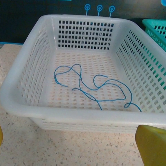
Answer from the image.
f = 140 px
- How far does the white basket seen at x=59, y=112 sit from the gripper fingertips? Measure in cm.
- About 5.0 cm straight-line.
